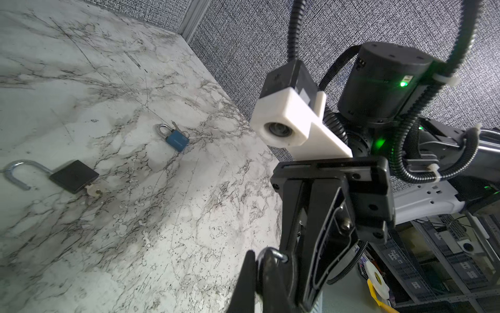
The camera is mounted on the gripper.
Question: In the photo, is the blue lock right or left of the padlock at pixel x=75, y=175? Return JSON.
Answer: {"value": "right"}

Question: If the gripper picked up the blue lock, would it bring it closer to the camera or farther from the camera to place it at the padlock? Return JSON.
Answer: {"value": "closer"}

